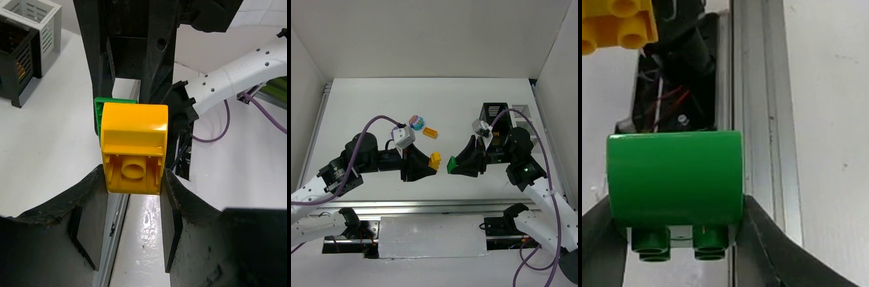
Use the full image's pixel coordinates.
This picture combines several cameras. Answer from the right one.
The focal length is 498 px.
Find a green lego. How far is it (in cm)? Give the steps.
Position in the image: (674, 176)
Edges: (608, 197), (743, 194)
Size in the image = sqrt((743 - 608)^2 + (197 - 194)^2) = 135 px
Physical size ≈ 3.4 cm
Distance = focal length * physical size / size in the image = 498 * 3.4 / 135 = 12.5 cm
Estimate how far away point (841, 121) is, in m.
0.50
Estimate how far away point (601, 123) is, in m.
0.62
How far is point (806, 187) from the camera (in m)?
0.47
